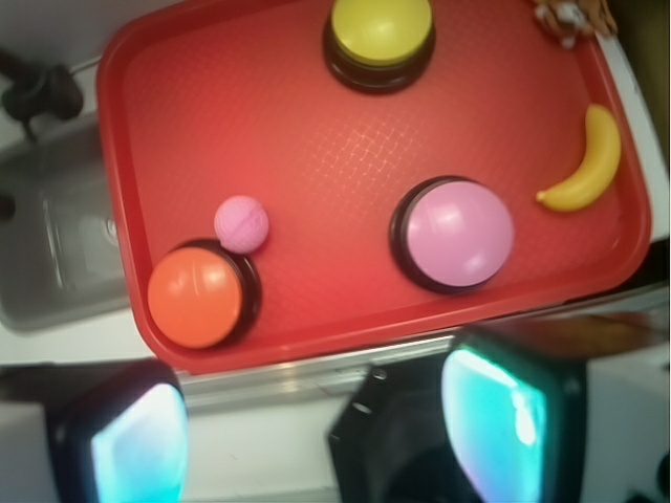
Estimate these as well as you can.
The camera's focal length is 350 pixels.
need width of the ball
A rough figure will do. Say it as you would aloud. four centimetres
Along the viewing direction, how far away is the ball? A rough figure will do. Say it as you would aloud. twenty-three centimetres
